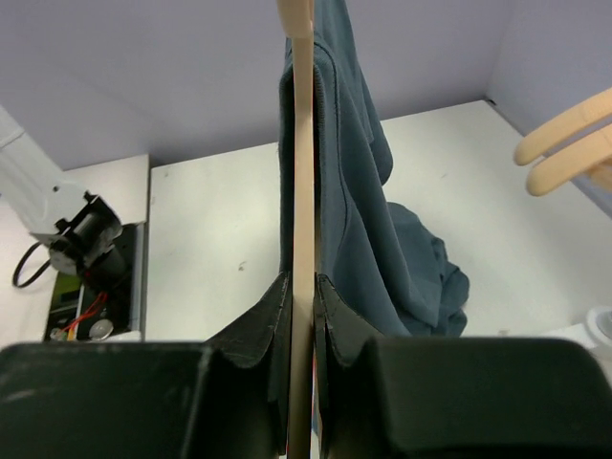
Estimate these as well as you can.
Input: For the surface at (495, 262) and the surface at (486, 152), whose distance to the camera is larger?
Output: The surface at (486, 152) is more distant.
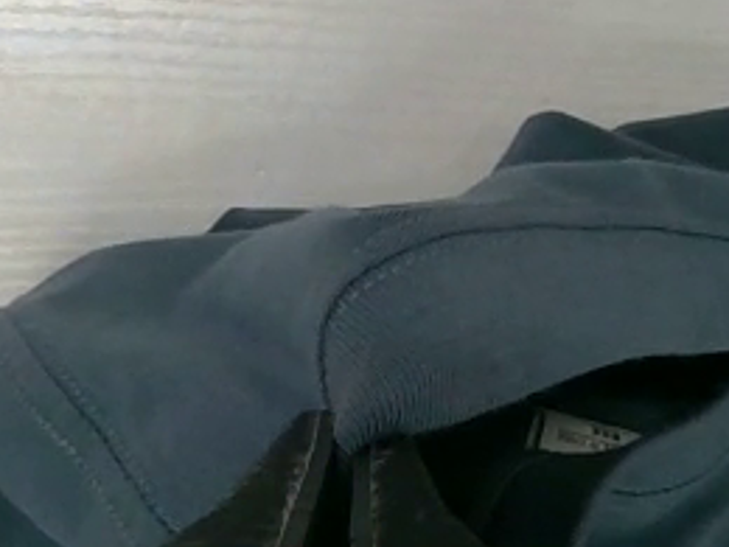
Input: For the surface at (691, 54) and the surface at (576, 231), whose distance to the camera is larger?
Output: The surface at (691, 54) is more distant.
